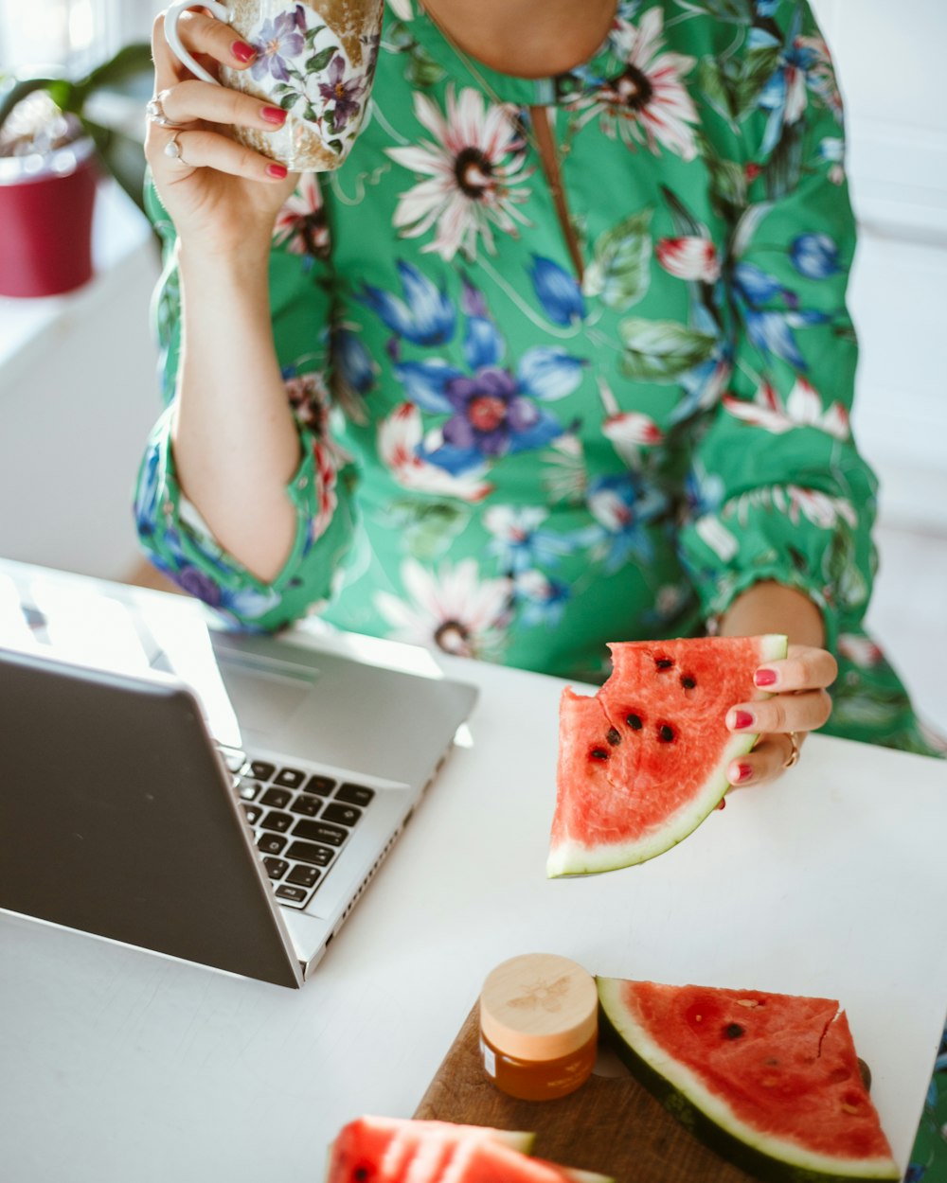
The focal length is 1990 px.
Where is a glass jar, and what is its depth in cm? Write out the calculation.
Location: (539, 1026)
Edge pixels: (536, 1101), (541, 954)
Size in the image = √((541 − 536)² + (1101 − 954)²) = 147 px
Real size ≈ 7.6 cm
Distance from the camera = focal length × real size ÷ size in the image = 1990 × 7.6 ÷ 147 = 102.9 cm
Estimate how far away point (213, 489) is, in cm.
138.1
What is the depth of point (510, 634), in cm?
158.3
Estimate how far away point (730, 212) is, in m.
1.458
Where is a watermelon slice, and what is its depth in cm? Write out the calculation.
Location: (650, 748)
Edge pixels: (555, 875), (735, 637)
Size in the image = √((735 − 555)² + (875 − 637)²) = 298 px
Real size ≈ 17.8 cm
Distance from the camera = focal length × real size ÷ size in the image = 1990 × 17.8 ÷ 298 = 118.9 cm
